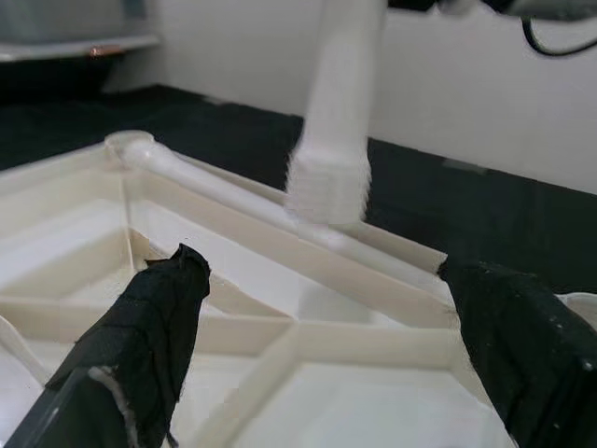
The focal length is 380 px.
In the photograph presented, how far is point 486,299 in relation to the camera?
8.3 cm

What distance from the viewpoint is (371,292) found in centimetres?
27.9

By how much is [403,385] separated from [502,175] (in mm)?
441

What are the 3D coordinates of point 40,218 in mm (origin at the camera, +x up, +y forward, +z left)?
(5, 334, 230)

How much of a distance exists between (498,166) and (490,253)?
0.257 m

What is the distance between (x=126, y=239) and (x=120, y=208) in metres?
0.065

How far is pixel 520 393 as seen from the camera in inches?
2.81

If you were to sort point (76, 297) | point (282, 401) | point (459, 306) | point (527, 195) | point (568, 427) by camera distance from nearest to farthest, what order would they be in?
point (568, 427), point (459, 306), point (282, 401), point (76, 297), point (527, 195)

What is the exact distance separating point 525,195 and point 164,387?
54.4cm

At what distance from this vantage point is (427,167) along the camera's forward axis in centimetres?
55.6

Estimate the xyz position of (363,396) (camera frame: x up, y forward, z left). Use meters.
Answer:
(-0.096, 0.213, -0.035)

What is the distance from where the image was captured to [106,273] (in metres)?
0.279

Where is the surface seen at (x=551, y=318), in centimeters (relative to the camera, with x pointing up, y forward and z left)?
(-1.7, 6.6, -4.4)

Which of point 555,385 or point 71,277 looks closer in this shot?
point 555,385

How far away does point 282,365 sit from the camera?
216 mm

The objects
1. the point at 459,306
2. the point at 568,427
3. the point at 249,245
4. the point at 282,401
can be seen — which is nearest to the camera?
the point at 568,427

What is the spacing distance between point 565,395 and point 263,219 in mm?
285

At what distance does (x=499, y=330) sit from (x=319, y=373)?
161 millimetres

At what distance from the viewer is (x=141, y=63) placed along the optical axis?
809 millimetres

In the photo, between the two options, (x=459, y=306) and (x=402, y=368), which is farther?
(x=402, y=368)

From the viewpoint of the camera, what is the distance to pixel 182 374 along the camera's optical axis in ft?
0.259

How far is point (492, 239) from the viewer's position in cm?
40.4

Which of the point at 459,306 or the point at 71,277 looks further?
the point at 71,277
